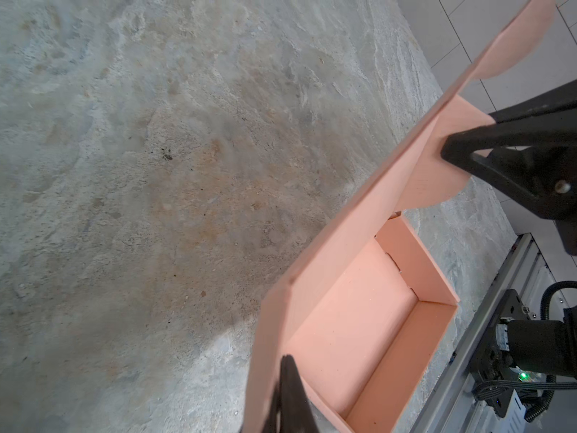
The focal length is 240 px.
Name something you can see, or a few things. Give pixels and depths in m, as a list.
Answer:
- paper box [366, 337]: 0.239 m

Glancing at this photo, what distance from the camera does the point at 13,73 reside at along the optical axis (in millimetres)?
163

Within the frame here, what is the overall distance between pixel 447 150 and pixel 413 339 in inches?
7.19

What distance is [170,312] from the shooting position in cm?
16.6

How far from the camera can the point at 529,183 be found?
15.8cm

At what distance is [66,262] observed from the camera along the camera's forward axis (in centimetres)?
14.6

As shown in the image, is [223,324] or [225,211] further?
[225,211]

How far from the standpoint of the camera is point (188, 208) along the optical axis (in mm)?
196

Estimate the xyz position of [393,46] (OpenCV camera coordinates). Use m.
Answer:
(0.198, -0.301, 0.488)

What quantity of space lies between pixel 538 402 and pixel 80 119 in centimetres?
64.1

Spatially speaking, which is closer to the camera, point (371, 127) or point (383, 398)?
point (383, 398)

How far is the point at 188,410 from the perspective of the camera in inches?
6.07

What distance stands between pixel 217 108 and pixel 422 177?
0.191m

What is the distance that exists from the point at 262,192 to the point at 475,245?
1.307 feet

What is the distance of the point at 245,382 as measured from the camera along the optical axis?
178 millimetres

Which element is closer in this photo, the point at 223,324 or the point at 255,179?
the point at 223,324

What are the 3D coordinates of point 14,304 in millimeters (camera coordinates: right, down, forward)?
(-157, 47, 128)

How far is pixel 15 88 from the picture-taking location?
0.161m
